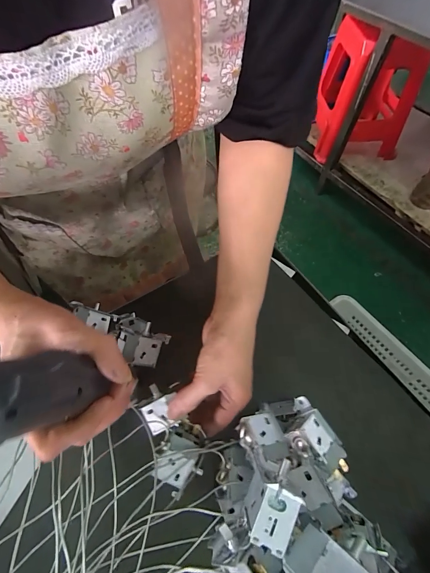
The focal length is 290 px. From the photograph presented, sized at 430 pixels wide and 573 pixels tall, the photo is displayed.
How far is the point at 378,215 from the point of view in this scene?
1306 mm

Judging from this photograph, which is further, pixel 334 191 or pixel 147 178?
pixel 334 191

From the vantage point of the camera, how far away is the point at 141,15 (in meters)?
0.167

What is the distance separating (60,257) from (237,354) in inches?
13.93

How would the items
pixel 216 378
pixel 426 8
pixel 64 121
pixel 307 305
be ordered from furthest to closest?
pixel 426 8 > pixel 307 305 > pixel 216 378 > pixel 64 121

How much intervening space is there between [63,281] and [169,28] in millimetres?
439

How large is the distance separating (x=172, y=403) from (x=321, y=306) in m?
0.247

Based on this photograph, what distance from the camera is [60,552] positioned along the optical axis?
223mm

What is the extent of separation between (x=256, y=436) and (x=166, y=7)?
325mm

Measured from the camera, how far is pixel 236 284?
283 mm

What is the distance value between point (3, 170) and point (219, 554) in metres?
0.316

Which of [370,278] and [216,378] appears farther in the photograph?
[370,278]

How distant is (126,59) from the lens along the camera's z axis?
18.2 centimetres

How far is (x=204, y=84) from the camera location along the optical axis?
22.2cm

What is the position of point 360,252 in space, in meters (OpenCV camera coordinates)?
(0.658, -0.156, 1.319)

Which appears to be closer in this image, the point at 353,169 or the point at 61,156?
the point at 61,156

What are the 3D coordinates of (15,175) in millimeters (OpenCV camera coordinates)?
(-144, -80, 211)

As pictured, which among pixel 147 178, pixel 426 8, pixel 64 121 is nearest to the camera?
pixel 64 121

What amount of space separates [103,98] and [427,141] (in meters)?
1.863

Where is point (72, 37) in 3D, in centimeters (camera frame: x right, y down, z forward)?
(-8.0, -14.0, 16.5)

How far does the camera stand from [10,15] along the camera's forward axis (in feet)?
0.493

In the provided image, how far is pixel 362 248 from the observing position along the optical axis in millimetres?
1318

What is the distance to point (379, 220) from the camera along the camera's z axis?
130.4 cm
